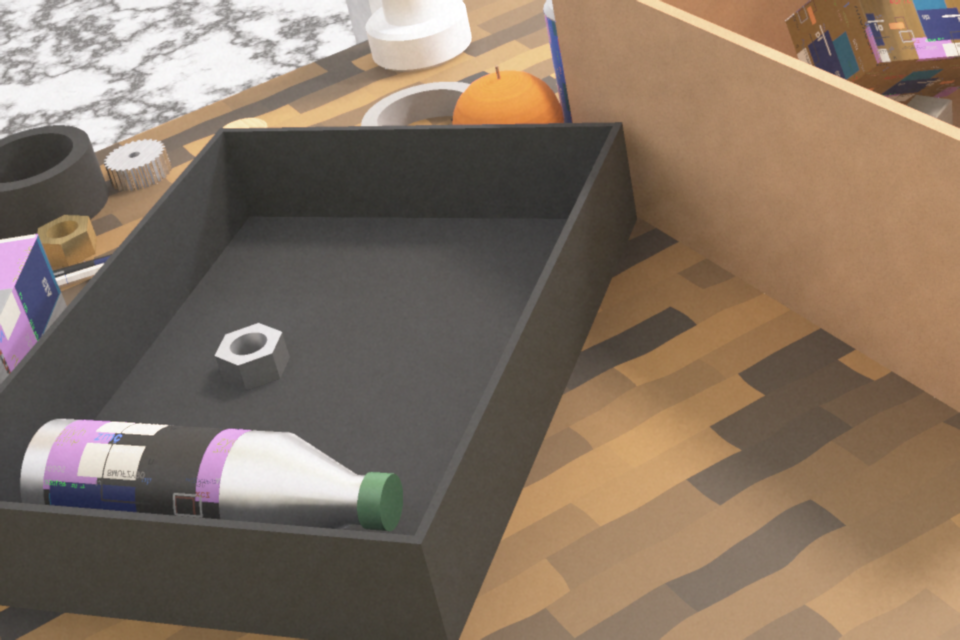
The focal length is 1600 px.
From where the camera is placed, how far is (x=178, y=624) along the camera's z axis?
2.767ft

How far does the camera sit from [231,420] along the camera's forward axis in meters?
0.981

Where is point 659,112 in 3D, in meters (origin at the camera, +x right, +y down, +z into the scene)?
(0.113, -0.130, 1.006)

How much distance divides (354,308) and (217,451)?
232 mm

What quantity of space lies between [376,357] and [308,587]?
24.2cm

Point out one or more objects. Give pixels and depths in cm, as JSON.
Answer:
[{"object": "nut", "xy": [68, 240], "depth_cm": 117.4}]

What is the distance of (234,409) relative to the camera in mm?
990

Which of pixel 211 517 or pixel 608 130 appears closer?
pixel 211 517

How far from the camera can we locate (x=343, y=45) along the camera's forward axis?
3281 millimetres

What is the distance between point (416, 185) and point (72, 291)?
26.1 cm

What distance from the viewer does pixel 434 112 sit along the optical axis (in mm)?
1270

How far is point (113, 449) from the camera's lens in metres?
0.867

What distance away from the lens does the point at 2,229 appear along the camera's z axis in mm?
1220

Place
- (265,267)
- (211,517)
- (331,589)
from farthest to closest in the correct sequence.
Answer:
(265,267)
(211,517)
(331,589)

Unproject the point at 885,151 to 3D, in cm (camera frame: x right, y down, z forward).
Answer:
(20.8, -8.7, 82.3)

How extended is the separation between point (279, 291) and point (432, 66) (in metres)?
0.331

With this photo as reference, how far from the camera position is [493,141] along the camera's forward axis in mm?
1082

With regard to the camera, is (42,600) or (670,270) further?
(670,270)
